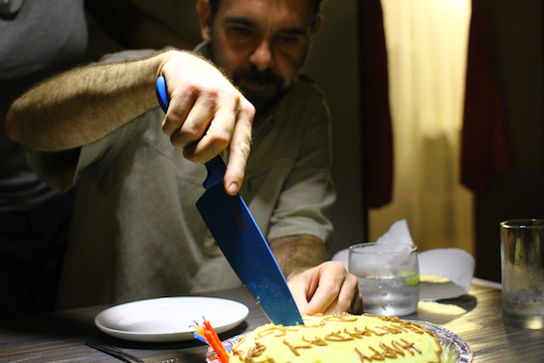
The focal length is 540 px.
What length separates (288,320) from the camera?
29.0 inches

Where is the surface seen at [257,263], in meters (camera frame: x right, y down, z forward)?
(-0.02, 0.11, 0.73)

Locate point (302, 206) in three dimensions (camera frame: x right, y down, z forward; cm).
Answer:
(9, 7, 153)

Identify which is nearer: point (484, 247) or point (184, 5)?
point (184, 5)

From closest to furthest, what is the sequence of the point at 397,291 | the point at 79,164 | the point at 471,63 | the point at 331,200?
the point at 397,291, the point at 79,164, the point at 331,200, the point at 471,63

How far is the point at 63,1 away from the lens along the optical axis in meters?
1.55

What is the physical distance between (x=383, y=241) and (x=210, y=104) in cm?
61

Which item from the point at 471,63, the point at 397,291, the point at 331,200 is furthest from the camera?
the point at 471,63

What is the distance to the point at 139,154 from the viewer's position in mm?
1583

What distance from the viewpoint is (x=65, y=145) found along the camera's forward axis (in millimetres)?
1302

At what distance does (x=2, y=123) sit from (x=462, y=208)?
240cm

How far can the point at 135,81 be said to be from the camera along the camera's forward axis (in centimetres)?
104

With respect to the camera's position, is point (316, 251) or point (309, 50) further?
point (309, 50)

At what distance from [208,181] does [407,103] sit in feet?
7.45

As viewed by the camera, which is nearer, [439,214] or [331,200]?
[331,200]

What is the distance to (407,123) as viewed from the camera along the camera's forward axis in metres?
2.81

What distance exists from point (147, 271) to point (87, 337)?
69cm

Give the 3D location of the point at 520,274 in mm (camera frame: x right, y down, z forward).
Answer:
(393, 148, 869)

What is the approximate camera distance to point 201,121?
75 cm

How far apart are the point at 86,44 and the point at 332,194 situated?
868 mm

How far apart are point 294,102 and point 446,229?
1.62 meters

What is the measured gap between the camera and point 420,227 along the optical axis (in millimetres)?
2908

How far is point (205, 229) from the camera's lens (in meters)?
1.60
